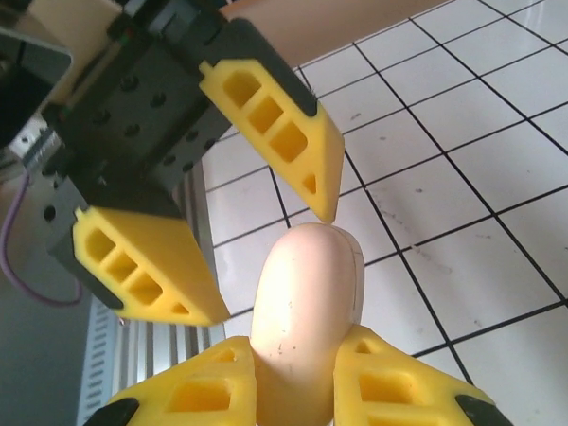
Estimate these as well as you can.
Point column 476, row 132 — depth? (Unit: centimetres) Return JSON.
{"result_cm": 44.0}
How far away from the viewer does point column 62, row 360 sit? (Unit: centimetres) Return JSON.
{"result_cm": 43.6}
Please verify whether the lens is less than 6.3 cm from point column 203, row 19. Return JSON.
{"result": false}
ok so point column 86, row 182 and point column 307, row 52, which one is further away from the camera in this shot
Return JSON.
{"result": "point column 307, row 52"}
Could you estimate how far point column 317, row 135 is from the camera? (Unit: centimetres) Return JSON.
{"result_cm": 12.0}
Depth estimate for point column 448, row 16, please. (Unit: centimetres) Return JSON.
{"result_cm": 59.6}
